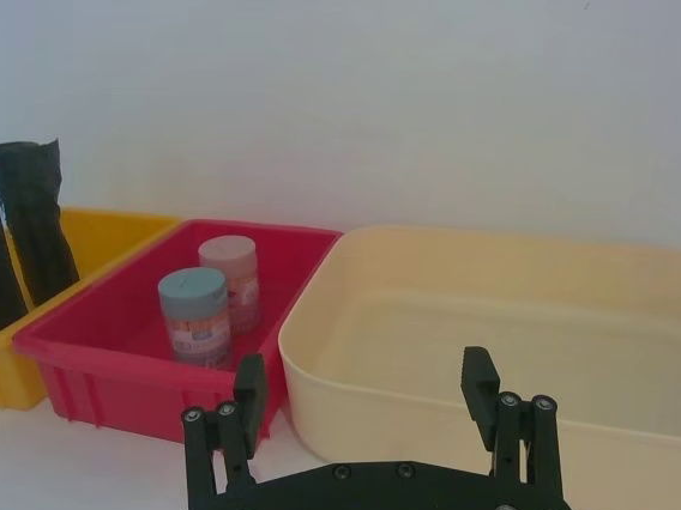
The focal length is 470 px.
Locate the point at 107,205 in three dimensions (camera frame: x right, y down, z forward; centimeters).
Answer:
(-30.6, -6.5, 61.8)

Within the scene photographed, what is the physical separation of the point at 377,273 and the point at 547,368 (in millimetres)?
181

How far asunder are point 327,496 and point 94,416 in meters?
0.282

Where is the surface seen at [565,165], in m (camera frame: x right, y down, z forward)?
(0.215, -0.085, 0.447)

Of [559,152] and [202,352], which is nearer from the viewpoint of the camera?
[202,352]

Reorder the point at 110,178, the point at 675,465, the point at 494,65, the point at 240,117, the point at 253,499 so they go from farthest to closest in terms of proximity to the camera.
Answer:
the point at 110,178 > the point at 240,117 > the point at 494,65 > the point at 675,465 > the point at 253,499

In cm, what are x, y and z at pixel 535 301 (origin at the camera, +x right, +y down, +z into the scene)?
(19.1, 4.5, 46.0)

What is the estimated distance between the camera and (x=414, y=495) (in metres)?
0.105

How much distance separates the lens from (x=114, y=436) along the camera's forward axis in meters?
0.323

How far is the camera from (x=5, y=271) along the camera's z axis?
0.364 m

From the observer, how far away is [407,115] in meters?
0.470

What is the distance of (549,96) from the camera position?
0.424 m

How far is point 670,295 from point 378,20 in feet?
1.217

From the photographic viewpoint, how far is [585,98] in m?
0.416

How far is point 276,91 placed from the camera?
498mm

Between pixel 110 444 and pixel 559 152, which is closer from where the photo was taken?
pixel 110 444

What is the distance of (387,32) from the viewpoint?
0.440 meters

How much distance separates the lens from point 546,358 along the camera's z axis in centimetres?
39.5

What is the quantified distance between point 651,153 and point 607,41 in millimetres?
109

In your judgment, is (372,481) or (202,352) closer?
(372,481)

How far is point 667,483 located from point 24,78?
0.718 metres

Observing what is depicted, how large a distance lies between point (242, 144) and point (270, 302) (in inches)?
7.41

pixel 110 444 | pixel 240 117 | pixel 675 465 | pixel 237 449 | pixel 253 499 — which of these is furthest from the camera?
pixel 240 117
